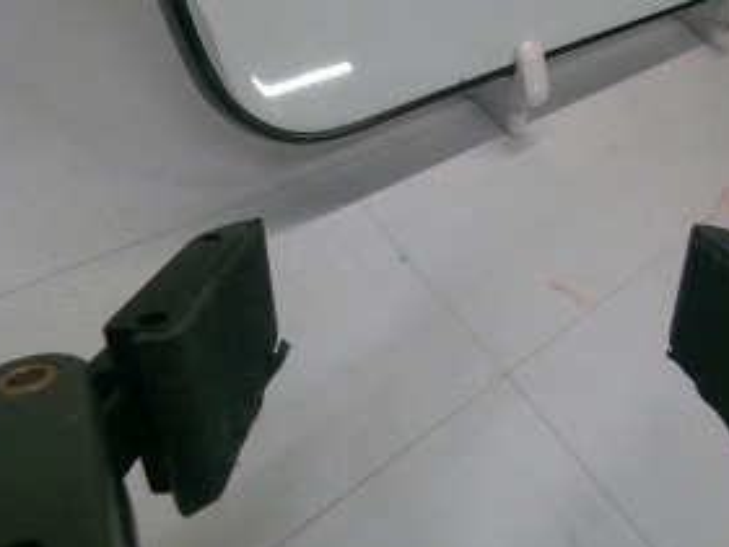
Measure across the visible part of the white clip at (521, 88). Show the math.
True size ≈ 2.8 cm
Opposite edges: (492, 116), (545, 66)
Size in the image = √((545 − 492)² + (116 − 66)²) = 73 px
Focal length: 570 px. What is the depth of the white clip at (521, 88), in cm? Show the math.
Distance = focal length × true size / size in the image = 570 × 2.8 / 73 = 21.9 cm
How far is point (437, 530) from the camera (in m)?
0.143
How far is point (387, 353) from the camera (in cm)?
16.5
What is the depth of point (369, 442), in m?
0.150
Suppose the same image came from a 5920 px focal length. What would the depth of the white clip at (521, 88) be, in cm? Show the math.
Distance = focal length × true size / size in the image = 5920 × 2.8 / 73 = 227.1 cm
